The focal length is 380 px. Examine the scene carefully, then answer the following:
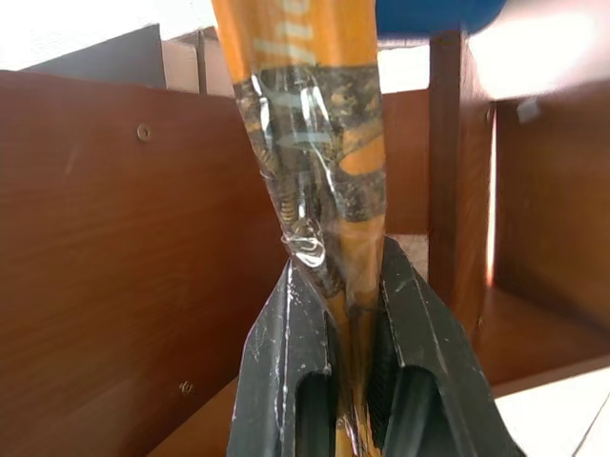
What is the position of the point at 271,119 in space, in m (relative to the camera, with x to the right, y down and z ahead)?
(-0.005, -0.018, 0.060)

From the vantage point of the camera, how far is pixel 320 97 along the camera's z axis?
59mm

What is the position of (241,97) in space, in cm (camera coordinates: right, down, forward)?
(-1.0, -2.2, 6.1)

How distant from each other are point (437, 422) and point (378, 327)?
1.8 cm

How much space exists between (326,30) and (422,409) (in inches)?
2.44

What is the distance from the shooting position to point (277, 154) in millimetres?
61

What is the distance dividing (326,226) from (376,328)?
0.073 ft

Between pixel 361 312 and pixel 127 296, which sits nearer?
pixel 361 312

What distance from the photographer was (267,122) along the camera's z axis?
60 millimetres

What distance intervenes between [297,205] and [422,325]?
0.098ft

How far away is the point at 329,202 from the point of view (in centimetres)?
6.2

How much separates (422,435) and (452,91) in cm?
10.9

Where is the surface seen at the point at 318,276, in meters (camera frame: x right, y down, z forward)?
(0.002, 0.008, 0.067)

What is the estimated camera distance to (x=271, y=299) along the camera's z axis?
7.2cm

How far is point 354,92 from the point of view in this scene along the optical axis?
0.192ft

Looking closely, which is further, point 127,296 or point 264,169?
point 127,296

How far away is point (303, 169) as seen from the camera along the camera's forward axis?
0.201ft

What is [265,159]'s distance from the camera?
62 millimetres

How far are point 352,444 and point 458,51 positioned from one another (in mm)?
120

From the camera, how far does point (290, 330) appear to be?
0.064 meters
